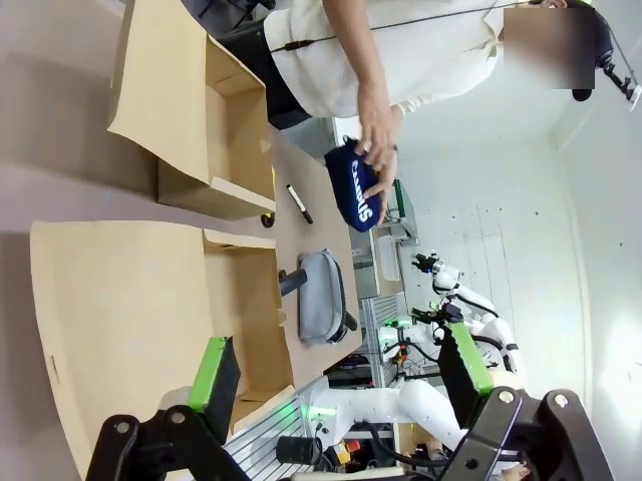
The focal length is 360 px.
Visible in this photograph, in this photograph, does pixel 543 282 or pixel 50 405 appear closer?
pixel 50 405

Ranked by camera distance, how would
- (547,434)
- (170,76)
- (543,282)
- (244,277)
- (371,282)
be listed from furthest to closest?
1. (543,282)
2. (371,282)
3. (244,277)
4. (170,76)
5. (547,434)

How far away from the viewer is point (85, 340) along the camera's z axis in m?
0.24

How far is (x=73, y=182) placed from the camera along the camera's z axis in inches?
12.68

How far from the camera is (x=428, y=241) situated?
11.732 feet

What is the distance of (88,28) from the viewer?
335 millimetres

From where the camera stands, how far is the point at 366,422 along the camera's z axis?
103.8 centimetres

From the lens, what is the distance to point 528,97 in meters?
2.67

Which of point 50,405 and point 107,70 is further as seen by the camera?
point 107,70

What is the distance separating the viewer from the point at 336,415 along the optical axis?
40.06 inches

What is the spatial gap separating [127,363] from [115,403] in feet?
0.12

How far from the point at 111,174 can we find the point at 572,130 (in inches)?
149.81

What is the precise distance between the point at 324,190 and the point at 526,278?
297.3 cm

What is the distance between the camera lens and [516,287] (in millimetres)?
3247

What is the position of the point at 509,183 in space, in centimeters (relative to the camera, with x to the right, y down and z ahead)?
(191.2, -62.9, 332.6)

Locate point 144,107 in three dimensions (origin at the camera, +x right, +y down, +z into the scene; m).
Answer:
(-0.163, -0.128, 0.293)

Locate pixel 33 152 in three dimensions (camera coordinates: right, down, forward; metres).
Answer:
(-0.286, -0.093, 0.273)

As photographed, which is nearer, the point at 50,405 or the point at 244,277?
the point at 50,405

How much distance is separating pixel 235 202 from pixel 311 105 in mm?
468

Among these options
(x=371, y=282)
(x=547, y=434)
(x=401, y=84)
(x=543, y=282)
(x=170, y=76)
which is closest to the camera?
(x=547, y=434)

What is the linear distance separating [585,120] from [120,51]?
11.936ft

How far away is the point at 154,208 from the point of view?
0.44m

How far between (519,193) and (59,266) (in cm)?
381.0
